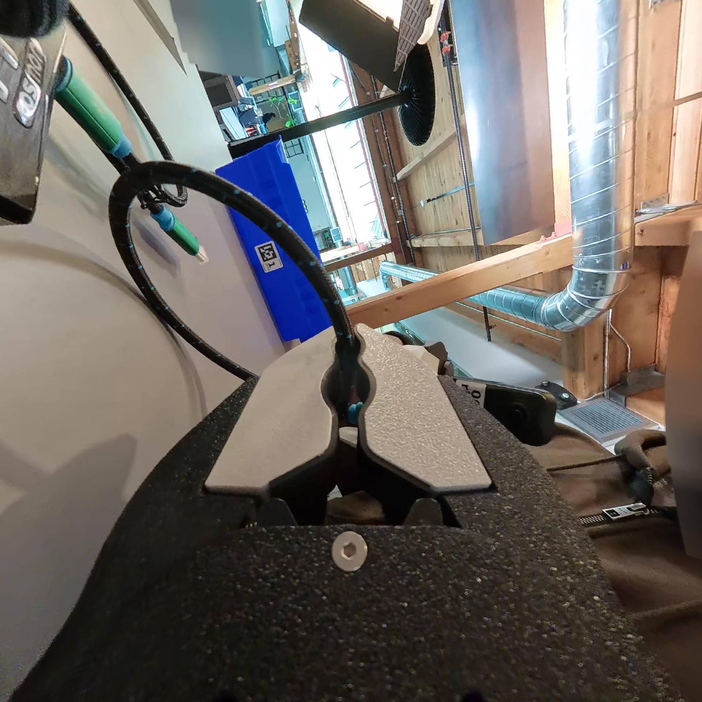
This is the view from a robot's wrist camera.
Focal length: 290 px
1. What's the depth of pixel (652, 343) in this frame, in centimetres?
It's about 220.3 cm away.
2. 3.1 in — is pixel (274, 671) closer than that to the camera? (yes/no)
Yes
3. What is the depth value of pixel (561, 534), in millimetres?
Looks like 55 mm.
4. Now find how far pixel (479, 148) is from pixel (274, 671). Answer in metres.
About 2.468 m apart.
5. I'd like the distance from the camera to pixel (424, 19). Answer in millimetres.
Somewhere near 458 mm.
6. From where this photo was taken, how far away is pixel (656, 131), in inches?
About 68.3 in from the camera.
